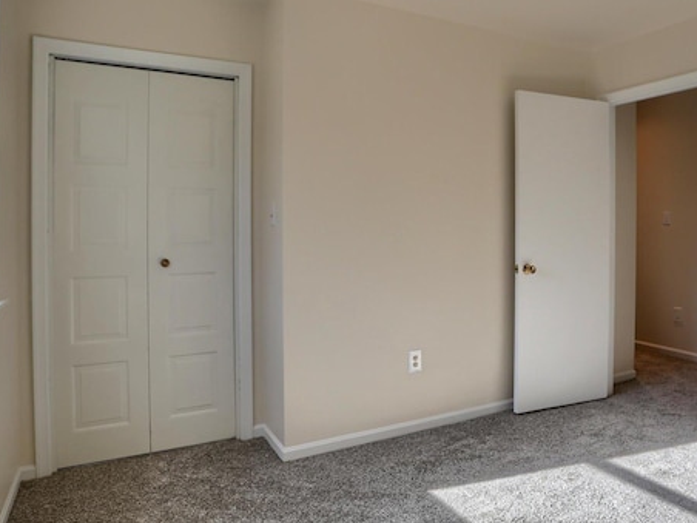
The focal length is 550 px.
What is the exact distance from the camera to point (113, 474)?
271 cm

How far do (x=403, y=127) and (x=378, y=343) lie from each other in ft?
4.02

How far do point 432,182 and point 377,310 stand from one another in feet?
2.69

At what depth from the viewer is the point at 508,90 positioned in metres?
3.45

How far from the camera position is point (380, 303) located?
10.0 feet

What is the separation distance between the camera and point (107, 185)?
2.83m

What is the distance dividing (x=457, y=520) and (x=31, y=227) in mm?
2307

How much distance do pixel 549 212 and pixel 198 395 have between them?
7.85 ft

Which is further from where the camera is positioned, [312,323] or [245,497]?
[312,323]

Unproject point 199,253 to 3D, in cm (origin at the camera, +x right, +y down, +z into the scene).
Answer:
(-81, -4, 303)

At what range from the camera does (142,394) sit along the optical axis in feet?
9.67

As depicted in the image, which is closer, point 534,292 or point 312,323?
point 312,323

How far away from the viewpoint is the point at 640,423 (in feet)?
10.5

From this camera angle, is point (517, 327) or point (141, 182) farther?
point (517, 327)

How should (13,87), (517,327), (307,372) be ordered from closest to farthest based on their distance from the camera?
(13,87) → (307,372) → (517,327)

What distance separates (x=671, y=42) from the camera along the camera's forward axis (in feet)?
10.5

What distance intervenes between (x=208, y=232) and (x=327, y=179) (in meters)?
0.72

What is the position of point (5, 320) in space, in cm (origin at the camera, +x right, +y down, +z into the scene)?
(-141, 24, 235)

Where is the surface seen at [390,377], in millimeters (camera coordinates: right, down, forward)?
(244, 656, 3110)

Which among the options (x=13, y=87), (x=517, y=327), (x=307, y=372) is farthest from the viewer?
(x=517, y=327)

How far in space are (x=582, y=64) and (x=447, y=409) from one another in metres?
2.54

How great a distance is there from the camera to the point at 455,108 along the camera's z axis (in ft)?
10.6

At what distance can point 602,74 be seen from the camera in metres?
3.70
